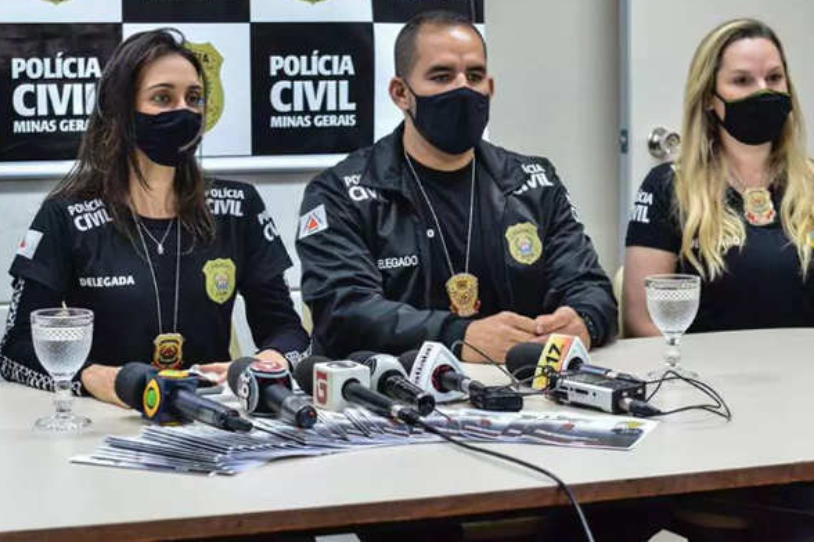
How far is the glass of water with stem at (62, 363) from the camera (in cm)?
186.7
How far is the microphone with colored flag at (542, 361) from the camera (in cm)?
207.8
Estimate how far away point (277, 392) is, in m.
1.876
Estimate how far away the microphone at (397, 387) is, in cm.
192.1
